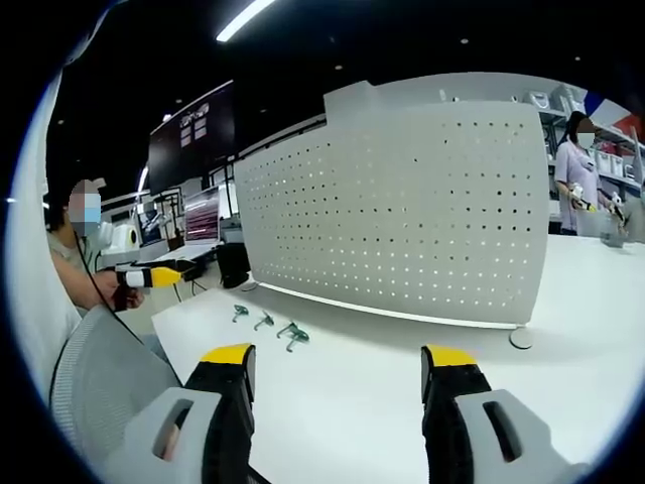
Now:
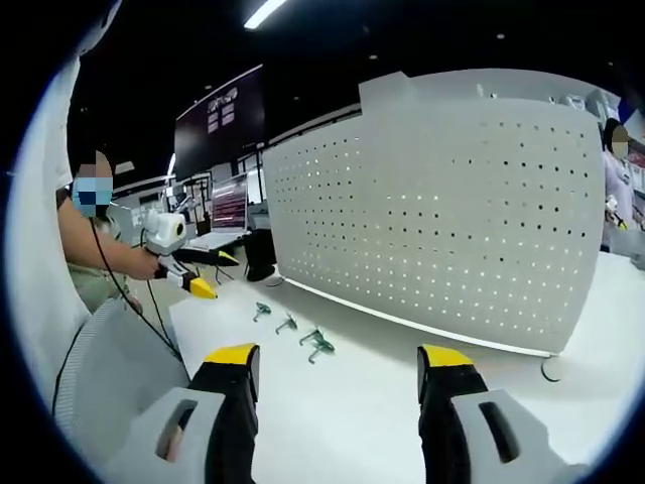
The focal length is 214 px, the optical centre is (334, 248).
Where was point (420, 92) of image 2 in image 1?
[384, 100]
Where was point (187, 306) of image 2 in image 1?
[169, 314]
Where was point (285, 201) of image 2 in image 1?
[256, 208]
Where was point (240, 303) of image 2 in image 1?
[218, 307]
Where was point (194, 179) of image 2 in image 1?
[163, 196]
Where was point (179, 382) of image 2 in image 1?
[171, 384]
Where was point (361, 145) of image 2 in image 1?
[321, 154]
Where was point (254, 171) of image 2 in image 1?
[223, 185]
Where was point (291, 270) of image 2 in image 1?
[265, 274]
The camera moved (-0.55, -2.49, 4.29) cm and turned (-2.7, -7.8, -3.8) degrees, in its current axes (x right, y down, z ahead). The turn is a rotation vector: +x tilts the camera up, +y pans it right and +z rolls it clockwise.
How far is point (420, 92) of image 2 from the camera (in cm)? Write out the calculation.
Same point in image 1: (384, 100)
Lens distortion: too large to triangulate
Estimated depth ~ 209.7 cm
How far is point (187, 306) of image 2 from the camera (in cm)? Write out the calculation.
Same point in image 1: (169, 314)
Lens distortion: too large to triangulate
Estimated depth ~ 48.4 cm
